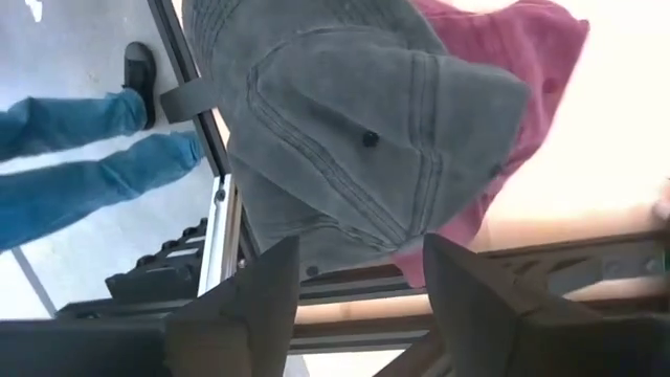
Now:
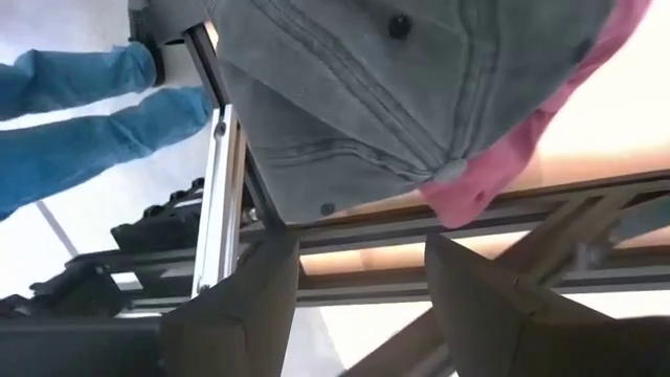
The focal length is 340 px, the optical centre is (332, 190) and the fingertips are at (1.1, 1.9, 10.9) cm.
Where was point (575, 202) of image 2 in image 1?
[516, 265]
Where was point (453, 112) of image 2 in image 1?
[412, 202]
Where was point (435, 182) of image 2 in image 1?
[400, 253]
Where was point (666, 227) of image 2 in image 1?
[584, 288]
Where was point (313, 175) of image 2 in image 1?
[301, 242]
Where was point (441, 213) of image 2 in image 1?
[406, 275]
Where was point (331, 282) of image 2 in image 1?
[315, 331]
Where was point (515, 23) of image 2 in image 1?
[452, 144]
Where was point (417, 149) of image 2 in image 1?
[384, 229]
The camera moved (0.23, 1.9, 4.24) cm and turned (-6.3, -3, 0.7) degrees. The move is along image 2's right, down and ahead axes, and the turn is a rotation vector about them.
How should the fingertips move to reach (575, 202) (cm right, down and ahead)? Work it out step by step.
Match in image 1: (516, 265)
Lens distortion: small
With the camera's turn undone = (516, 265) rotated by (6.3, 3, -0.7) degrees = (537, 226)
Disparity in x = 537 − 575 = -38 px
Pixels from centre = 537 − 332 = 205 px
Depth = (focal length × move right − pixels from centre × move ahead) / disparity = (340 × 0.23 − 205 × 4.24) / (-38) = (78.2 − 869.2) / (-38) = -791 / (-38) = 20.8 cm
Right of the camera ≈ 15.1 cm
Down from the camera ≈ 0.7 cm
From the fingertips = (right, down, depth) − fingertips = (15.1, 0.7, 20.8) − (1.1, 1.9, 10.9) = (14.0, -1.2, 9.9) cm
Is that point where the fingertips would close? no
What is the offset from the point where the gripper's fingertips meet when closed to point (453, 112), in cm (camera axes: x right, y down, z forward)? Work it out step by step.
Match in image 1: (412, 202)
Lens distortion: small
With the camera's turn undone = (412, 202) rotated by (6.3, 3, -0.7) degrees = (431, 163)
Disparity in y = 163 − 112 = 51 px
Pixels from centre = 163 − 190 = -27 px
Depth = (focal length × move down − pixels from centre × move ahead) / disparity = (340 × 1.9 − (-27) × 4.24) / 51 = (646 − (-114.48)) / 51 = 760.48 / 51 = 14.9 cm
Right of the camera = (x − centre x) × depth / focal length = (453 − 332) × 14.9 / 340 = 5.3 cm
Down from the camera = (y − centre y) × depth / focal length = (112 − 190) × 14.9 / 340 = -3.4 cm
From the fingertips = (right, down, depth) − fingertips = (5.3, -3.4, 14.9) − (1.1, 1.9, 10.9) = (4.2, -5.3, 4.0) cm
Is that point where the fingertips would close? no
